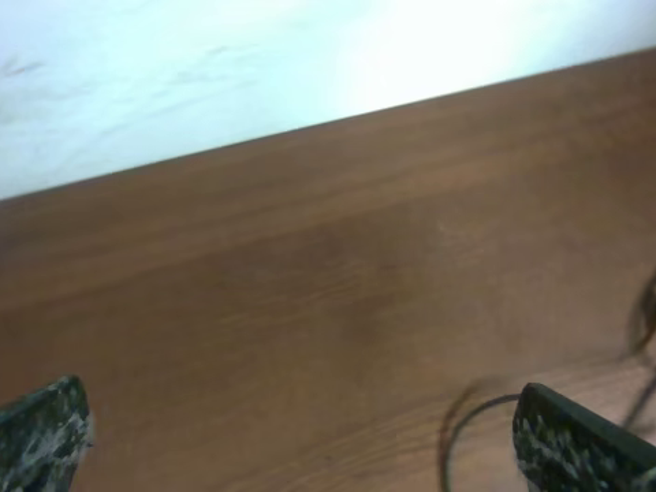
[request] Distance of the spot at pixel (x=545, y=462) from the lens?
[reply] Around 8.7 cm
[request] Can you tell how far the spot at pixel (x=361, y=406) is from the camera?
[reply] Around 44.3 cm
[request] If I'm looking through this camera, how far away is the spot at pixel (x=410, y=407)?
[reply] Around 44.5 cm
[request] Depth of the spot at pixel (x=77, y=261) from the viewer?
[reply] Around 49.8 cm
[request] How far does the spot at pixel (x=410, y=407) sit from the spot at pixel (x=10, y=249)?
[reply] Around 48.4 cm
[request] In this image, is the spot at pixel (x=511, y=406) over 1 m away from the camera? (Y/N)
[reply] N
